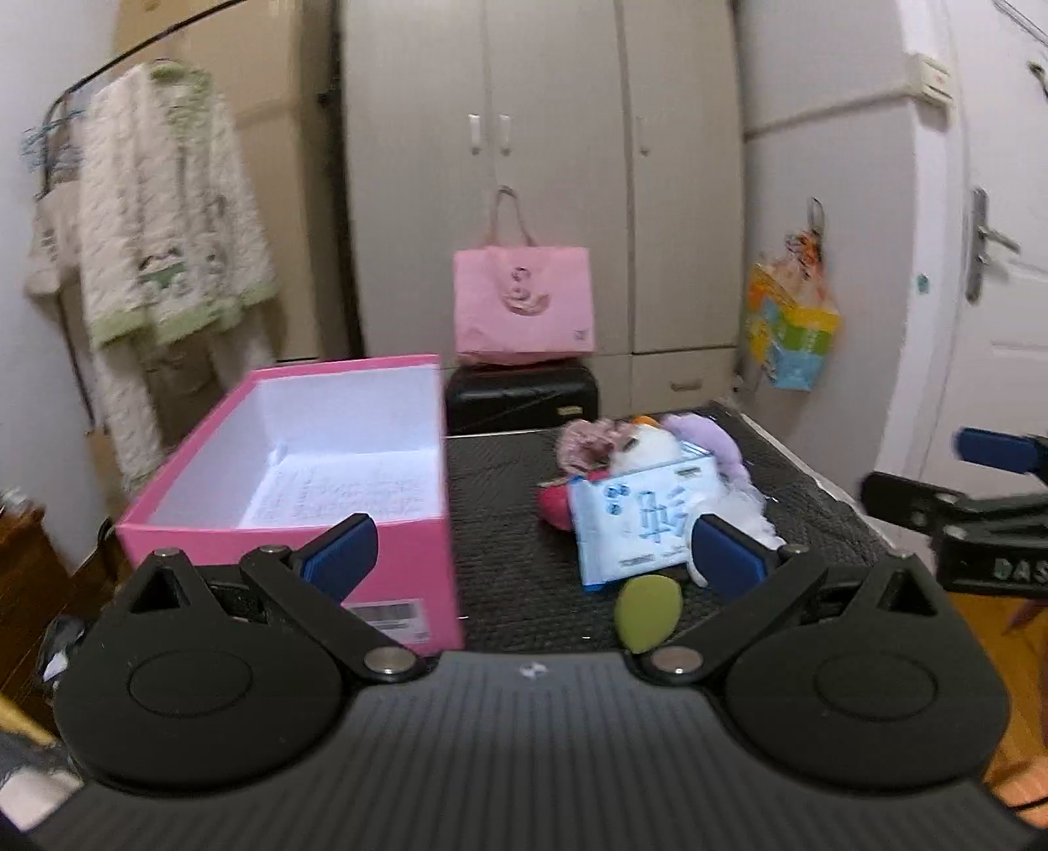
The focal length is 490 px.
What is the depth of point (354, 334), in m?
1.28
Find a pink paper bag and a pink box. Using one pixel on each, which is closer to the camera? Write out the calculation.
Pink paper bag: at (522, 302), depth ≈ 109.0 cm
Pink box: at (303, 447), depth ≈ 49.4 cm
Depths: 49.4 < 109.0
Closer: pink box
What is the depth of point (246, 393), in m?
0.43
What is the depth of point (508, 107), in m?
1.02
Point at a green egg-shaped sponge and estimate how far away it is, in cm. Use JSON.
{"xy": [649, 604], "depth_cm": 27.6}
